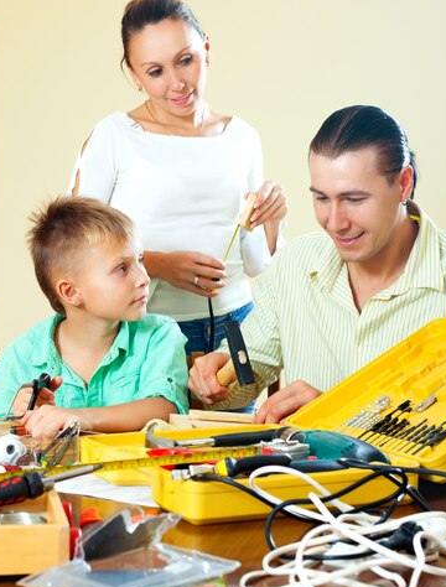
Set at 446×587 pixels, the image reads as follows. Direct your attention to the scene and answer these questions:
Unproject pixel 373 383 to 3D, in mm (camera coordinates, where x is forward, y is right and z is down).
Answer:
(1531, 224, 133)

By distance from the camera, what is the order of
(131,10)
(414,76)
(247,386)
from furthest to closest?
(414,76)
(131,10)
(247,386)

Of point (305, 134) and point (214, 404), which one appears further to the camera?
point (305, 134)

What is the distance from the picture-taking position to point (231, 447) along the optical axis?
50.1 inches

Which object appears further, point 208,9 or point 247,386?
point 208,9

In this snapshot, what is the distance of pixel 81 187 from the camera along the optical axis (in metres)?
2.51

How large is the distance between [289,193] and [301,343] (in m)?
2.79

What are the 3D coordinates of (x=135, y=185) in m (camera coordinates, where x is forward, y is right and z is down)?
(2.54, -0.22, -0.27)

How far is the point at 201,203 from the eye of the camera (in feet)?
8.47

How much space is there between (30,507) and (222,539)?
0.19m

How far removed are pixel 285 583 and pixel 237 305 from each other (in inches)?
71.1

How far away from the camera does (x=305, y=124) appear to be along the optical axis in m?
4.71

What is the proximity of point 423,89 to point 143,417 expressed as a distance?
10.2ft

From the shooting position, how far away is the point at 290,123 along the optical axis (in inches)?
186

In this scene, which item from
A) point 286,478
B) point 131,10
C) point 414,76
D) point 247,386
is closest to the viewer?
point 286,478

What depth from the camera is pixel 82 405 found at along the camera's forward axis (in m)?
2.04

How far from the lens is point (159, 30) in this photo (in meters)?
2.43

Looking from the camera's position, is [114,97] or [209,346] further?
[114,97]

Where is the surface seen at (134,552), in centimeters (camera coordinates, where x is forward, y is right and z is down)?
(88, -8, 22)

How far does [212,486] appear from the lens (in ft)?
3.53

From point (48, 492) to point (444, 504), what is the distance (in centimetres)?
47

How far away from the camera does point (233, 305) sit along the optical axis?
2.67m

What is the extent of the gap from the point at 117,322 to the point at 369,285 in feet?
1.84
